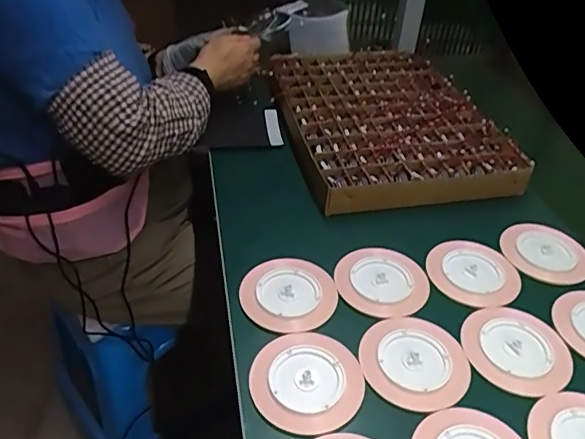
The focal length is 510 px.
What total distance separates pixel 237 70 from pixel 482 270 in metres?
0.471

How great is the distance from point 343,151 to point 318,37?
1.288 ft

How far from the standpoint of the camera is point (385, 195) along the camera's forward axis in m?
0.656

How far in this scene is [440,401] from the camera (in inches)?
17.75

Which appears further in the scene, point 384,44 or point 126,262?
point 384,44

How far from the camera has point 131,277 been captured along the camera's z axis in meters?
0.783

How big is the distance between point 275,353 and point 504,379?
21.4 centimetres

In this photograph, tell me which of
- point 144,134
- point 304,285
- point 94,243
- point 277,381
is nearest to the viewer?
point 277,381

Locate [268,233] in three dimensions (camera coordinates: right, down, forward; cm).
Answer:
(-3.1, 1.8, 65.1)

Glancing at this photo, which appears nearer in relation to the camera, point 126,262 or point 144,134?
point 144,134

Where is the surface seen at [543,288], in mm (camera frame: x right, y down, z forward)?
(277, 76, 565)

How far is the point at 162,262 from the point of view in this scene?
30.78 inches

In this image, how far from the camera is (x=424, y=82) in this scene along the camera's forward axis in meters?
0.903

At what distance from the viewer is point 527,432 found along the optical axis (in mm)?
433

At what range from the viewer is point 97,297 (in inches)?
31.51

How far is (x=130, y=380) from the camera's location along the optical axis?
924mm

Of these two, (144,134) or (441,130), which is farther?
(441,130)

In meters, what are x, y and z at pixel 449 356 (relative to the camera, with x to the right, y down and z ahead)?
(0.150, 0.131, 0.489)

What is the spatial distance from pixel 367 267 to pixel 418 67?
1.727 feet

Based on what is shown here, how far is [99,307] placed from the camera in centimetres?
81.6

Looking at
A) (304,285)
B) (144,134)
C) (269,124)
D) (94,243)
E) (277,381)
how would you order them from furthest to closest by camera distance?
(269,124) > (94,243) > (144,134) > (304,285) > (277,381)

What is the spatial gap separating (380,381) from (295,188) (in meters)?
0.305

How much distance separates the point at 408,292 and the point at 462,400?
0.430ft
